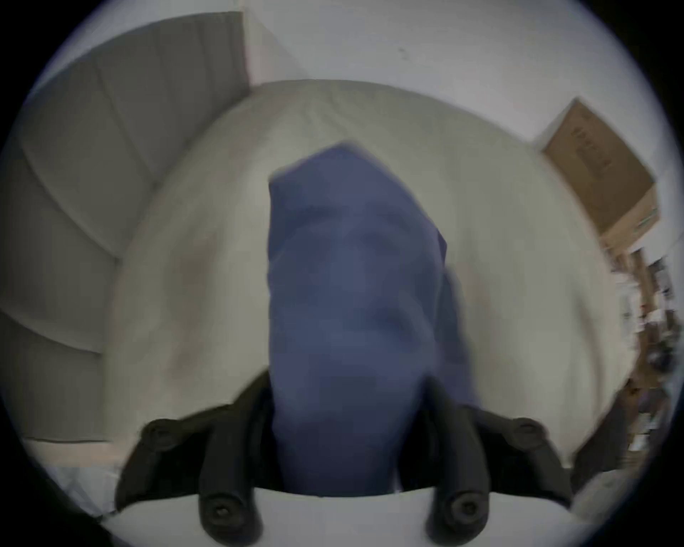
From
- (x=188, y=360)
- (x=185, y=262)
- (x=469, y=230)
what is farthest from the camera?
(x=469, y=230)

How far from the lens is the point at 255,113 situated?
37.6 cm

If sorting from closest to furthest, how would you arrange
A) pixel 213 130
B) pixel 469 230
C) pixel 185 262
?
pixel 185 262 < pixel 469 230 < pixel 213 130

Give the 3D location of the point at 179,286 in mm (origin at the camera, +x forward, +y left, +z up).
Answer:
(196, 200, -15)

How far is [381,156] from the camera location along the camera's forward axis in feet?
0.99

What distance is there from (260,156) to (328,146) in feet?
0.39

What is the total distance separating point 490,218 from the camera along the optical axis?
266mm

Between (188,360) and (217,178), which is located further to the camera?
(217,178)

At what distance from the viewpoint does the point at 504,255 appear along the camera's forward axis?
0.24m

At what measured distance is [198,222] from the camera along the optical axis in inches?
9.15

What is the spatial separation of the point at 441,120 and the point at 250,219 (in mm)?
596

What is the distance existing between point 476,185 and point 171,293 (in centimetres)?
51.1

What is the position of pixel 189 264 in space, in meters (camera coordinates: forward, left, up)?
(0.207, 0.192, 0.012)

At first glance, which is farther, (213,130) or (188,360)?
(213,130)

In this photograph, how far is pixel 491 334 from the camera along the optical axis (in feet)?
0.62

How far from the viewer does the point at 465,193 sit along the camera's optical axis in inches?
11.21

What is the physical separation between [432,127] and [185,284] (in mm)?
607

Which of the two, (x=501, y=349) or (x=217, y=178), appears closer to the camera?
(x=501, y=349)

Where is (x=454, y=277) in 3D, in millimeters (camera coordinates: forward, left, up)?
(217, -132, -4)

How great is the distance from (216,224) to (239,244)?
0.179 feet

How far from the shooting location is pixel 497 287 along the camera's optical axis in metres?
0.21

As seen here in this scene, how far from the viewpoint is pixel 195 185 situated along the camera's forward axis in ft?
0.86

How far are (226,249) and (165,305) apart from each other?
0.358ft
